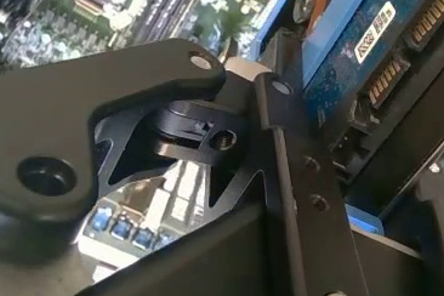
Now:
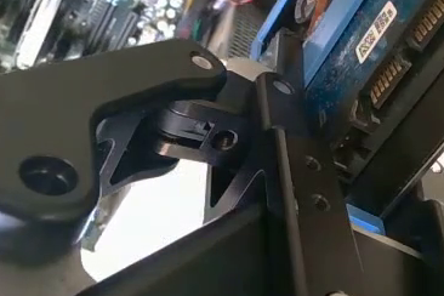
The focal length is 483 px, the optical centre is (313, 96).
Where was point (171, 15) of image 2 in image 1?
hidden
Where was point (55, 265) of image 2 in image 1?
on the gripper
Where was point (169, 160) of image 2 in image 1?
on the gripper
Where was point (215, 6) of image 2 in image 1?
hidden
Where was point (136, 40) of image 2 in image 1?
hidden
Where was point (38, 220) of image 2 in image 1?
on the gripper
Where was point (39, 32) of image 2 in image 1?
hidden
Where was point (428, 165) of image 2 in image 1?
on the gripper
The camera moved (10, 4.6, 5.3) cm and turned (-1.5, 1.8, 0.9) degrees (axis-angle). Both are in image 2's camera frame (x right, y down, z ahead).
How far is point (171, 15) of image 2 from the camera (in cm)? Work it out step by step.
In image 1: hidden, so can't triangulate
Estimated depth: about 44.0 cm
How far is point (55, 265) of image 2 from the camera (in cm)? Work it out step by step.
In image 1: it moves with the camera, so can't triangulate
Estimated depth: about 6.6 cm
